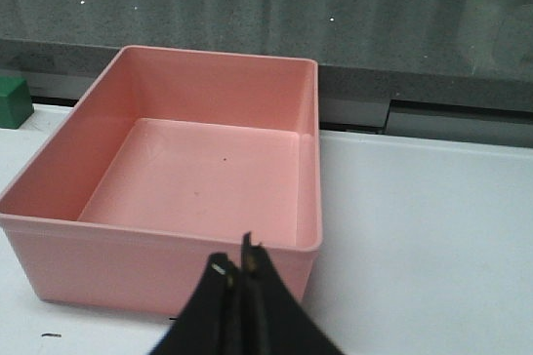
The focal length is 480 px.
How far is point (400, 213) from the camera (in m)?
0.510
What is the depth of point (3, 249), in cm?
45.5
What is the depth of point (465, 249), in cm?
47.0
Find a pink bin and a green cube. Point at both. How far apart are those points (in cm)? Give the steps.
Pink bin: at (186, 150), depth ~ 58.7 cm
Green cube: at (2, 98), depth ~ 59.6 cm
Gap across the image ~ 23.6 cm
Depth gap = 59.6 - 58.7 = 0.9 cm
Distance = sqrt(gap across the image**2 + depth gap**2) = sqrt(23.6**2 + 0.9**2) = 23.6 cm
